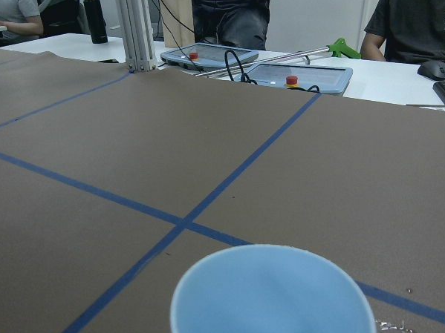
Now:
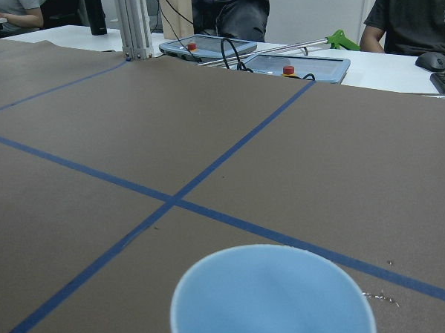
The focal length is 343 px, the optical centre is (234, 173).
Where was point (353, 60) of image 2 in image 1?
[355, 69]
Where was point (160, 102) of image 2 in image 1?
[166, 117]
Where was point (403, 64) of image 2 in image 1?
[405, 73]
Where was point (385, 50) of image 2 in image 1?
[385, 58]
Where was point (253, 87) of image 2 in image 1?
[259, 101]
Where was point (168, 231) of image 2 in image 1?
[180, 257]
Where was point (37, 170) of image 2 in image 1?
[44, 191]
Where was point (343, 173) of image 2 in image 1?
[355, 193]
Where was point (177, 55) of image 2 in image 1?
[179, 65]
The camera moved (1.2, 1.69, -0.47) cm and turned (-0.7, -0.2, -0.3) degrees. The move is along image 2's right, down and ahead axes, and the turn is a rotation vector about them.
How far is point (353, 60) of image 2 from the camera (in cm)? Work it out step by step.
Match in image 1: (355, 69)
Lens distortion: small
Corrected for the turn = (355, 69) rotated by (0.7, 0.2, 0.3) degrees = (357, 65)
Parallax in y = 65 − 60 = 5 px, too small to triangulate
Estimated depth ≈ 107.8 cm
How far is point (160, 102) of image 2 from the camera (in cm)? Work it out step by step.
Match in image 1: (166, 117)
Lens distortion: small
Corrected for the turn = (166, 117) rotated by (0.7, 0.2, 0.3) degrees = (167, 112)
Parallax in y = 112 − 102 = 10 px
Pixels from centre = 112 − 173 = -61 px
Depth = (focal length × move down − pixels from centre × move ahead) ÷ parallax = (343 × 1.69 − (-61) × (-0.47)) ÷ 10 = (579.67 − 28.67) ÷ 10 = 551 ÷ 10 = 55.1 cm
